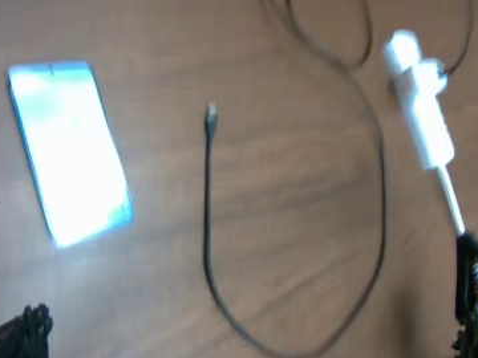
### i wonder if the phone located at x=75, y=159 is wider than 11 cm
no

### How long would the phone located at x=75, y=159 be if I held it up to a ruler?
16.8 cm

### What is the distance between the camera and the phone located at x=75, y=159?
40.0 cm

